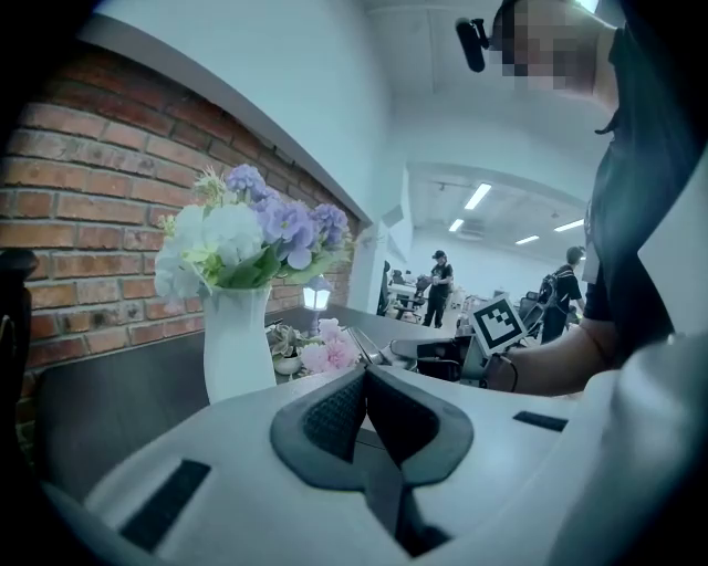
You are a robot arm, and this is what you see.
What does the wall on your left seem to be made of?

Reddish-brown bricks with mortar

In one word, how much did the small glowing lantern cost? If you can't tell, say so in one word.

Unknown

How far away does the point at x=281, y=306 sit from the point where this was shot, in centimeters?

approximately 76 centimeters

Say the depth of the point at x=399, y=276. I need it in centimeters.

approximately 370 centimeters

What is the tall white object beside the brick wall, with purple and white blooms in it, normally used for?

It is normally used for holding and displaying flowers.

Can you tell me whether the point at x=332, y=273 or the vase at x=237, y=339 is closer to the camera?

the vase at x=237, y=339

